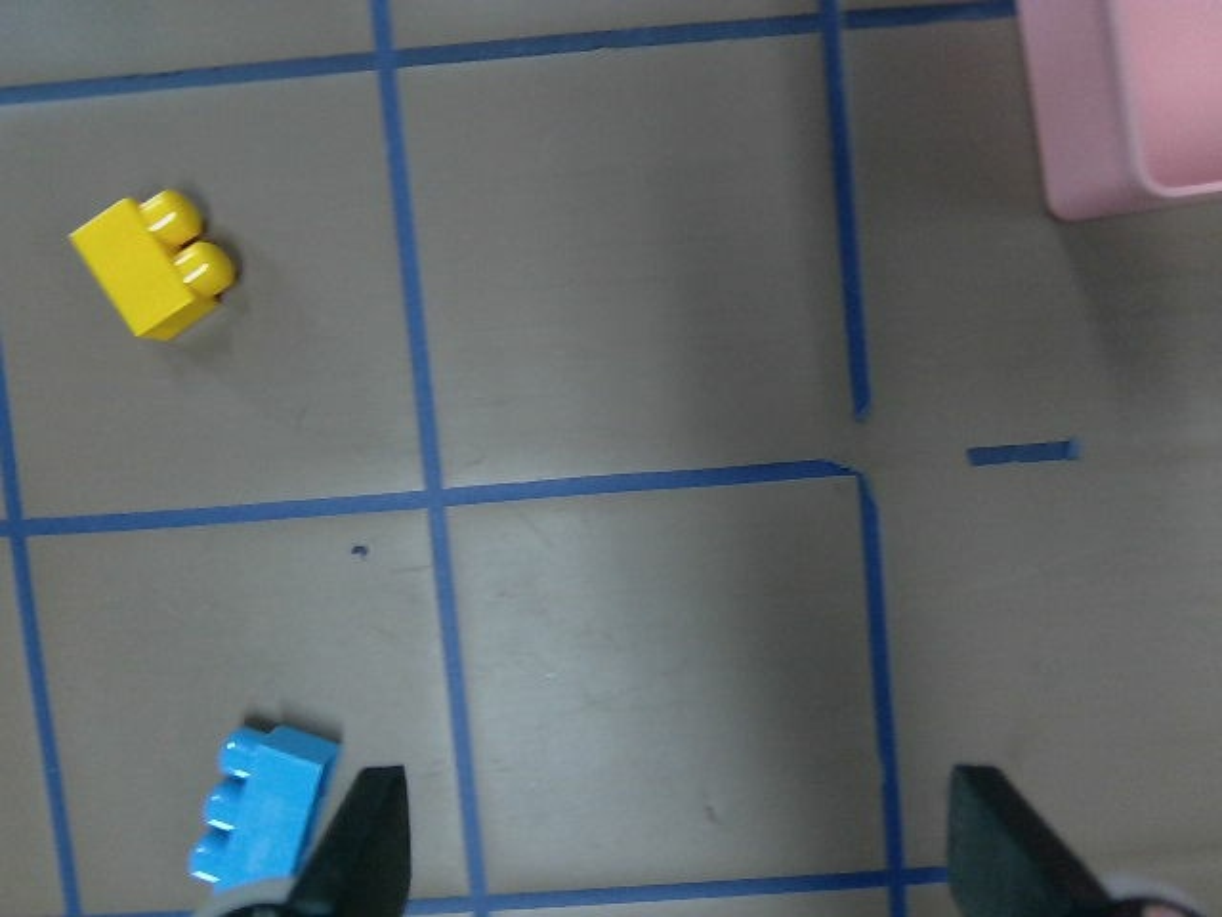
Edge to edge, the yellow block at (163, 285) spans 55 millimetres.
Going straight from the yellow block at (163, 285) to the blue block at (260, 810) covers 288 millimetres.
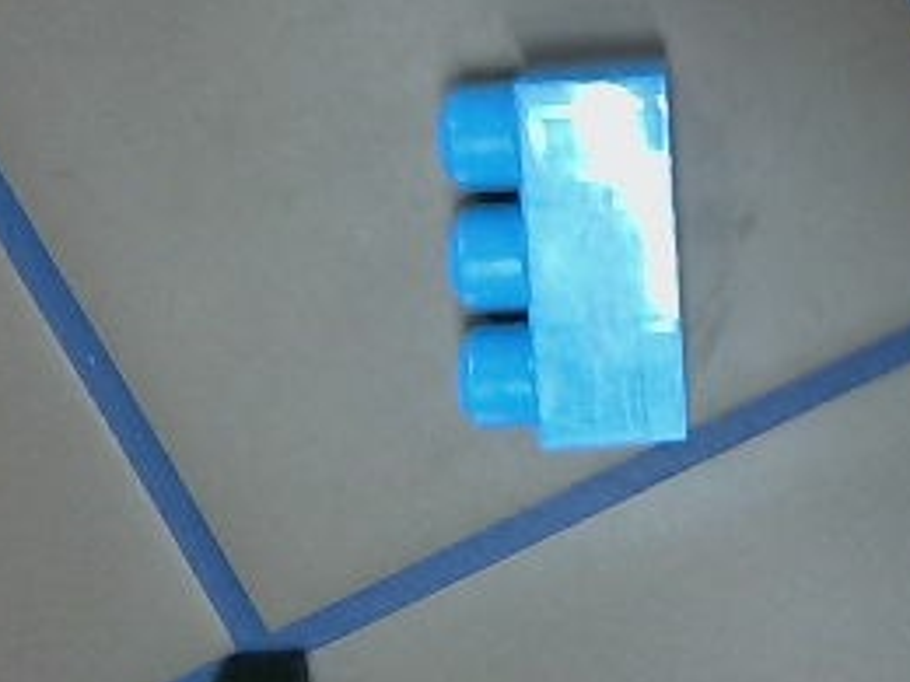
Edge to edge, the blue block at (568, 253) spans 54 millimetres.
